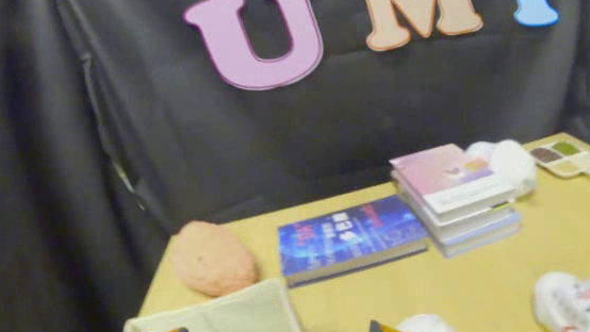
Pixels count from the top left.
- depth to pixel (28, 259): 22.1 inches
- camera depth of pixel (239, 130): 35.1 inches
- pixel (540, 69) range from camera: 32.2 inches
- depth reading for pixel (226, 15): 30.5 inches
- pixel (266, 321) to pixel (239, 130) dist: 24.2 inches
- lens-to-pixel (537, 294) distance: 14.9 inches
